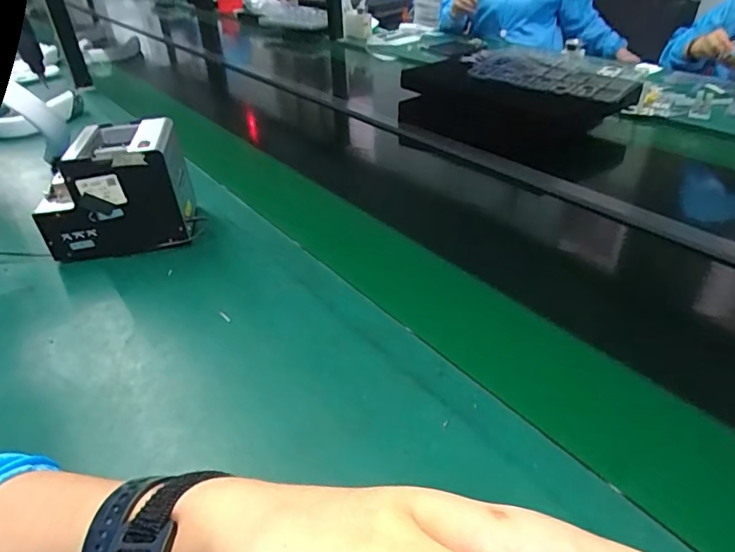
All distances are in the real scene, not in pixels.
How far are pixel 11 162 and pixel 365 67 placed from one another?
118.9 centimetres

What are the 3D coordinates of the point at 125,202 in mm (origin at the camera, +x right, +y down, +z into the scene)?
(-319, -97, 658)

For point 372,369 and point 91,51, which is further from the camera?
point 91,51

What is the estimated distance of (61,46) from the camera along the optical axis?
56.29 inches

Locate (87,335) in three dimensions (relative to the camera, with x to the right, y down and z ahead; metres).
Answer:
(-0.320, 0.068, 0.570)

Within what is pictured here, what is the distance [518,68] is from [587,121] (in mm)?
203

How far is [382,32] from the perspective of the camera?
183.8 cm

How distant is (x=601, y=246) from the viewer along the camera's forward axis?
1.45m

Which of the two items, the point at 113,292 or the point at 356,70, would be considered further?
the point at 356,70

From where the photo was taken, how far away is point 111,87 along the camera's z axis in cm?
174.2

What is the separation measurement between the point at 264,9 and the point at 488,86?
1.48 m

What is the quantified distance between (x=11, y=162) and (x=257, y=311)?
2.986 ft

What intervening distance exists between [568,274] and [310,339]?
128.0cm

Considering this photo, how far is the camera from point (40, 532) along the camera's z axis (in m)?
0.23

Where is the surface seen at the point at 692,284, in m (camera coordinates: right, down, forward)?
(0.891, 0.022, 1.368)

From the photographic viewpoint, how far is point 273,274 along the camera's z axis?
0.66 metres

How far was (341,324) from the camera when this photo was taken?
565mm

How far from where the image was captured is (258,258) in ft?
2.26

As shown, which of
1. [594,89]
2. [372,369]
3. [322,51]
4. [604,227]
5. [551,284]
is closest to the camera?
[372,369]

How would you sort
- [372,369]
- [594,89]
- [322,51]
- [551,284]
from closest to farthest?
[372,369] → [594,89] → [551,284] → [322,51]

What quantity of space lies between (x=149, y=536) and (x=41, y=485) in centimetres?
13.7

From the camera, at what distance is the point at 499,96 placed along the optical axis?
1090 millimetres

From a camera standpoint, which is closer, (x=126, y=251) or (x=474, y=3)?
(x=126, y=251)
